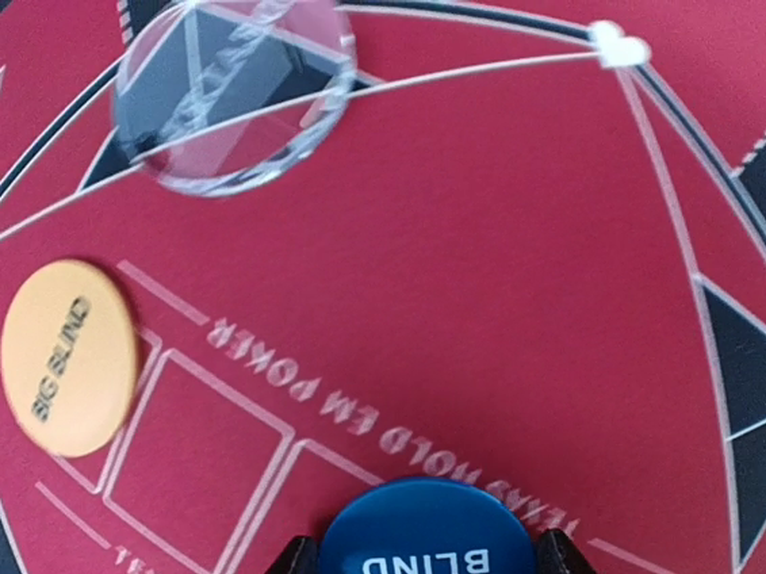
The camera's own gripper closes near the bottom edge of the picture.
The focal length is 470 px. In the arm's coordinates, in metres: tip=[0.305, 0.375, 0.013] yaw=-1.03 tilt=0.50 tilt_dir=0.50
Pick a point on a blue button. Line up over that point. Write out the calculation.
Blue button: at (428, 562)
Going straight down, the gripper lands at: (427, 558)
Gap right in the picture: about 0.001 m
Gap up in the picture: about 0.001 m
Picture right, in the arm's axes = (cos(yaw), sin(yaw)) = (cos(-1.03), sin(-1.03)) = (0.515, -0.857)
Picture up, in the arm's axes = (-sin(yaw), cos(yaw)) = (0.857, 0.515)
Move = gap right * picture right + gap up * picture up = 0.001 * (0.515, -0.857) + 0.001 * (0.857, 0.515) = (0.001, 0.000) m
Goal = tip + move = (0.305, 0.375) + (0.001, 0.000) = (0.306, 0.375) m
Distance to move = sqrt(0.001^2 + 0.000^2) = 0.001 m
Lined up before moving (within 0.02 m)? 0.001 < 0.02, so yes
